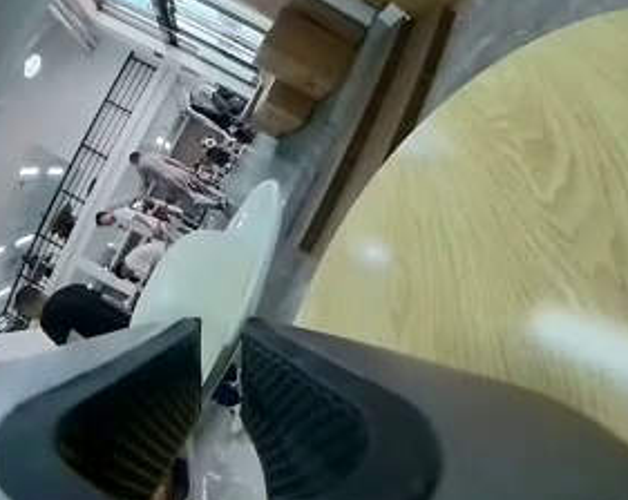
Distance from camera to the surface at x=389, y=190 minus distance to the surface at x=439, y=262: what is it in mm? 111
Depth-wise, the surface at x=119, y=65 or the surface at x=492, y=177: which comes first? surface at x=492, y=177
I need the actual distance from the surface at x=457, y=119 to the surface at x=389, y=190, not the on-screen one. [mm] 114
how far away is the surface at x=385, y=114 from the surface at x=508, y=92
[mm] 1667
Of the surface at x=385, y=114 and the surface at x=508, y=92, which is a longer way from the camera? surface at x=385, y=114
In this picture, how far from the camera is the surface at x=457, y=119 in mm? 353
